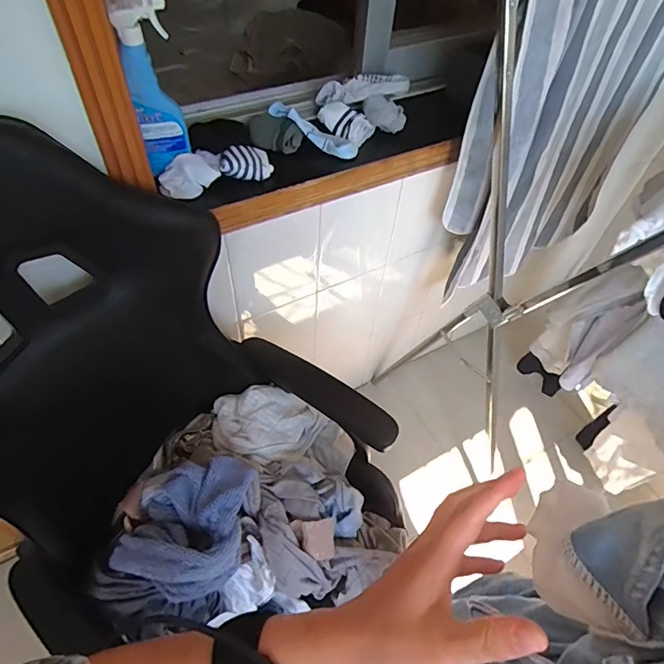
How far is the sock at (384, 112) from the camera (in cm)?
95.1
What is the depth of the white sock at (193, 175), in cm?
81.1
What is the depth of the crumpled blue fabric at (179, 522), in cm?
73.5
